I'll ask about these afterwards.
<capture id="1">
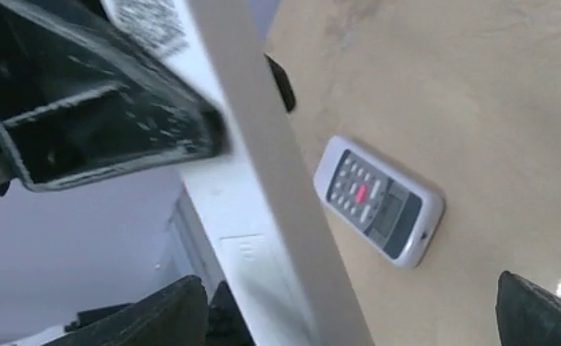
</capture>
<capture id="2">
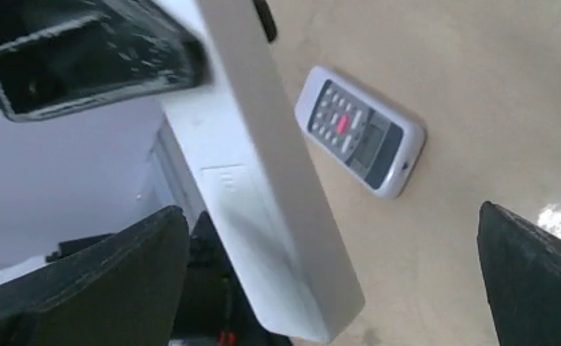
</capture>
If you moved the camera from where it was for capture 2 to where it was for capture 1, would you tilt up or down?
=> up
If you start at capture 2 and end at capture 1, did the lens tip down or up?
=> up
